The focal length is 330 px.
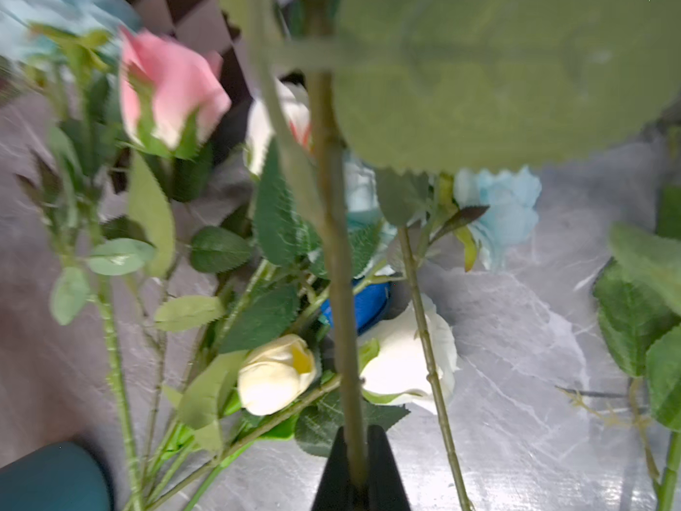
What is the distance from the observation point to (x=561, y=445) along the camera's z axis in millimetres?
169

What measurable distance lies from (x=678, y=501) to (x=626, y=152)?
0.163 m

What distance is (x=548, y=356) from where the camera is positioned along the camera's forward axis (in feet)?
0.564

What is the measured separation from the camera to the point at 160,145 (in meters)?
0.177

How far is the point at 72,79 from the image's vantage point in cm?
21.7

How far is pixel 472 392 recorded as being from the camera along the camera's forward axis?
0.610ft

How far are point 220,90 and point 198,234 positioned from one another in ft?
0.256

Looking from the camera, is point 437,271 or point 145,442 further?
point 145,442

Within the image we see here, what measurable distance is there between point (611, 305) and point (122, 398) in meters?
0.268

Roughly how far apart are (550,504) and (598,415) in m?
0.053

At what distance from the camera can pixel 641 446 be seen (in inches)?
6.15

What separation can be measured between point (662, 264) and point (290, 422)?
21.2 cm

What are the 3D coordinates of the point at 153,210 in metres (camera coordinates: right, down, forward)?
(-0.103, -0.023, 0.188)

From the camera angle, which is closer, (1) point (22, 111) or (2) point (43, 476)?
(2) point (43, 476)

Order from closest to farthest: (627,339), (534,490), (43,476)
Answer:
1. (627,339)
2. (534,490)
3. (43,476)

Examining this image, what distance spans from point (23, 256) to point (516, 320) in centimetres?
44.1

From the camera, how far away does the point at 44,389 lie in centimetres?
32.6

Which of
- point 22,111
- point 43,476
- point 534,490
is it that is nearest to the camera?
point 534,490

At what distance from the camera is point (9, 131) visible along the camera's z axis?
353mm

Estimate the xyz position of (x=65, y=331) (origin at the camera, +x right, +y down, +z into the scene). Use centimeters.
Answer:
(-25.0, 6.6, 31.6)

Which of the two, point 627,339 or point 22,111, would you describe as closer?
point 627,339

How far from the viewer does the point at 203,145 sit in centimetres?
20.1

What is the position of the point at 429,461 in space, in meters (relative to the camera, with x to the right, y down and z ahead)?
(0.054, 0.116, 0.194)
